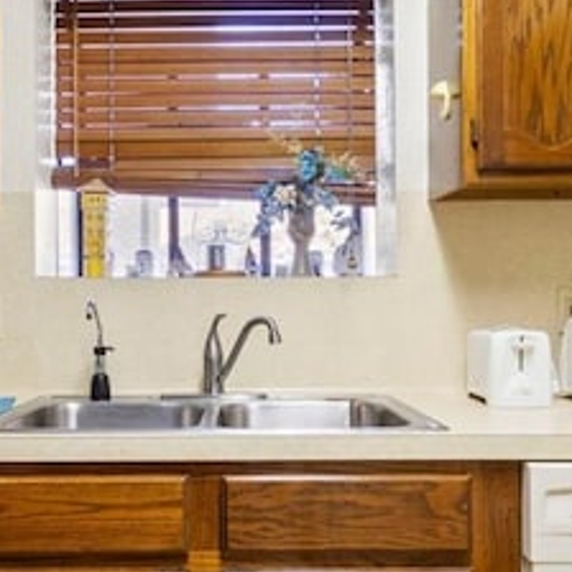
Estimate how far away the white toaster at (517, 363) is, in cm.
165.0
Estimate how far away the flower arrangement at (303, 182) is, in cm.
197.4
